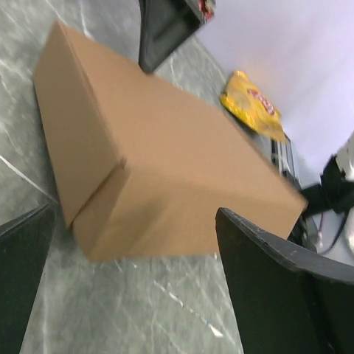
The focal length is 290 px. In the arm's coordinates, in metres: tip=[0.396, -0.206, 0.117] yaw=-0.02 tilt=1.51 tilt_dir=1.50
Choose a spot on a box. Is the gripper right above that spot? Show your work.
Box: at (168, 162)
Where the gripper would land: (98, 235)
Offset right in the picture ≈ 0.023 m
Offset up in the picture ≈ 0.042 m
Picture right, in the arm's axes = (cos(yaw), sin(yaw)) = (cos(-0.02), sin(-0.02)) = (1.000, -0.020)
Picture up, in the arm's axes = (-sin(yaw), cos(yaw)) = (0.020, 1.000)
Move = offset right * picture right + offset up * picture up = 0.023 * (1.000, -0.020) + 0.042 * (0.020, 1.000) = (0.024, 0.042) m
New position = tip + move = (0.396, -0.206) + (0.024, 0.042) = (0.420, -0.164) m
Length of the move = sqrt(0.024^2 + 0.042^2) = 0.048 m
Lined up (within 0.02 m)? 0.048 >= 0.02, so no
